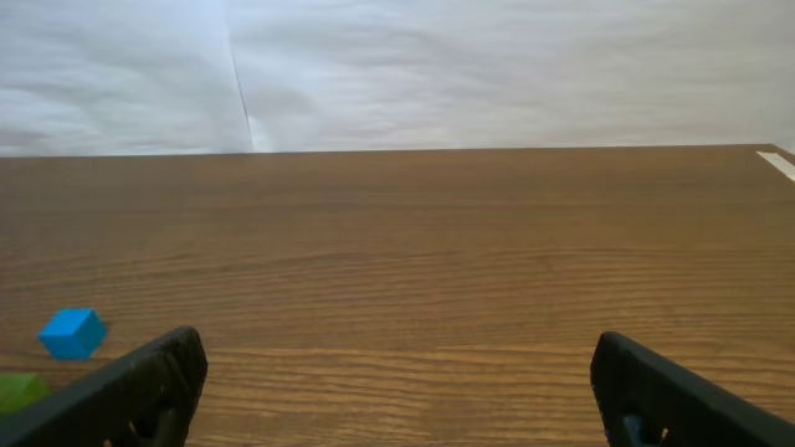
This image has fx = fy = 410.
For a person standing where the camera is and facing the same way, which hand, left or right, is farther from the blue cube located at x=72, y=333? Right.
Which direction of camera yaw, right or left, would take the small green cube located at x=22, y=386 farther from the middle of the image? Right.
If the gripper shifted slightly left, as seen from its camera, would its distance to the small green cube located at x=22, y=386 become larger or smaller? Smaller.
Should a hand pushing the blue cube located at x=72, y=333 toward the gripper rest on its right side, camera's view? No.
